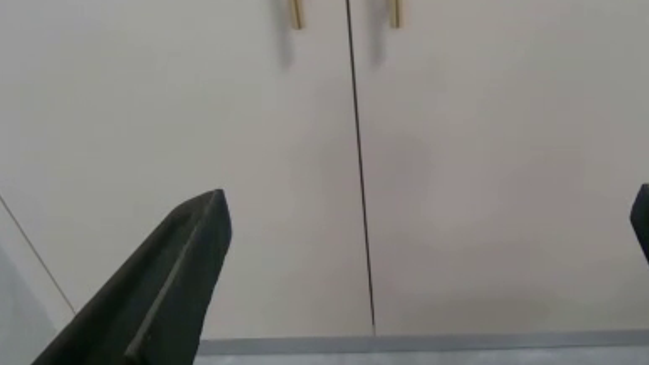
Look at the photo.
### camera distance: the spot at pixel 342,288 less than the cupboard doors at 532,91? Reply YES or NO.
NO

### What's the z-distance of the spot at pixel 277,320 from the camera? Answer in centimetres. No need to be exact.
69 centimetres

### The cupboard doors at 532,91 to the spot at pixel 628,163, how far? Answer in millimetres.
139 millimetres

